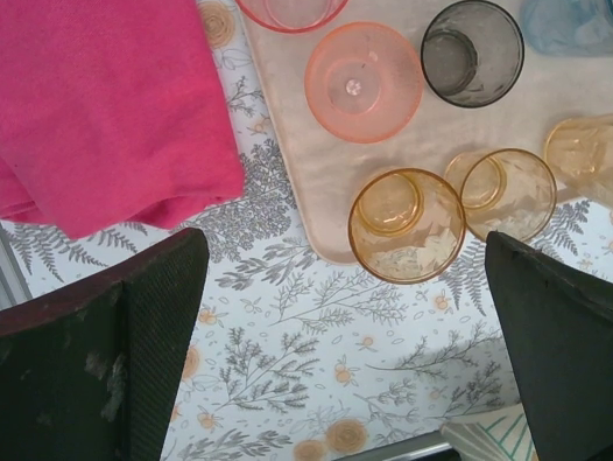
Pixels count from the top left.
required lateral move for the bright pink cloth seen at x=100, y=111: Left.
fingertip approach offset of the bright pink cloth: 17.0 centimeters.
